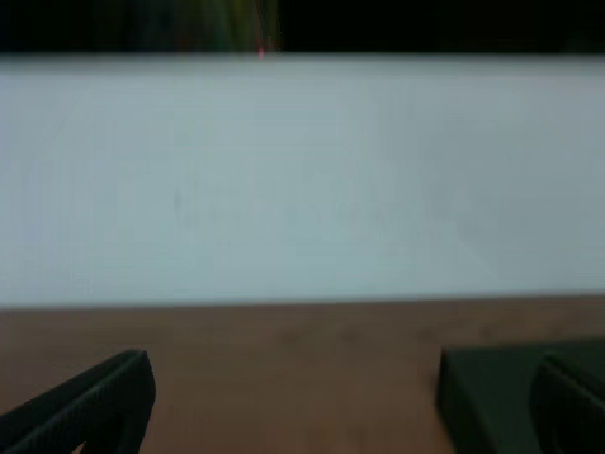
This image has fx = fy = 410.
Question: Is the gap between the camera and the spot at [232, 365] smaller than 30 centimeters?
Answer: nope

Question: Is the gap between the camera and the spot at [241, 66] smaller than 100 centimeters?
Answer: yep

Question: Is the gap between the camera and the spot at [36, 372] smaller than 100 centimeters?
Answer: yep

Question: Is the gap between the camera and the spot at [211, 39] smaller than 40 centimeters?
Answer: nope

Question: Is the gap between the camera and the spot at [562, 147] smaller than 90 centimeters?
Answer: yep

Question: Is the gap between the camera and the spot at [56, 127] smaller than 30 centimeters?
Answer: nope

